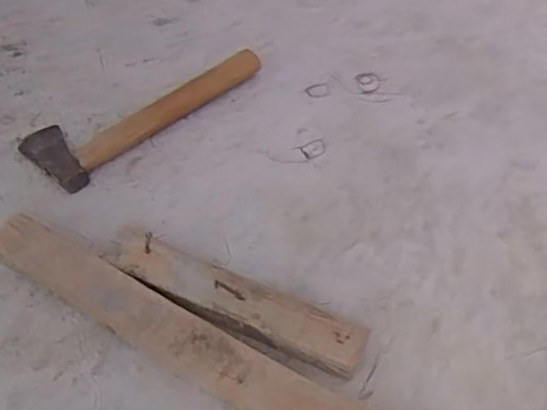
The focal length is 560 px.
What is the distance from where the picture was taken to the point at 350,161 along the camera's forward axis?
0.754m

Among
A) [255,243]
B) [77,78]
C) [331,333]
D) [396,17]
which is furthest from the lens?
[396,17]

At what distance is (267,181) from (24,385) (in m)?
0.362

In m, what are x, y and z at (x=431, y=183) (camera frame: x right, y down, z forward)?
(0.206, -0.028, 0.734)

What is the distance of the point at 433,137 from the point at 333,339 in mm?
351

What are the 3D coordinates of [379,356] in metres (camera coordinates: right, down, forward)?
(0.113, 0.161, 0.600)

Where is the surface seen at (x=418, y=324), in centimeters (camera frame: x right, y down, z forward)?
(16.0, 13.2, 62.2)

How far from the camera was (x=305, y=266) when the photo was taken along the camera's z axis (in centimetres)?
65.4

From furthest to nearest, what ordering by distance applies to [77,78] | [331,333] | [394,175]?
[77,78] → [394,175] → [331,333]

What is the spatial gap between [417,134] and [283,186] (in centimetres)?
20.8

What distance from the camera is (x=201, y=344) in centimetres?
55.5

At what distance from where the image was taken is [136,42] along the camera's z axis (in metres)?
0.868

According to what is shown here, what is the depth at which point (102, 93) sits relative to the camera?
0.804m

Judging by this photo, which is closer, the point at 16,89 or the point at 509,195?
the point at 509,195

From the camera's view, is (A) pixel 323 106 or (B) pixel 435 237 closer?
(B) pixel 435 237

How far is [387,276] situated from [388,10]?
1.626ft

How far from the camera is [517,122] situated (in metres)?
0.799

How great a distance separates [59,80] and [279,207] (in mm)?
391

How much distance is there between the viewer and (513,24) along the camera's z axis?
919 millimetres

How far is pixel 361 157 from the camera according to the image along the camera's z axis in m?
0.758

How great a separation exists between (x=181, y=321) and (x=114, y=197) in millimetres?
219

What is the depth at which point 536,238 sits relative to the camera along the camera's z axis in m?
0.679
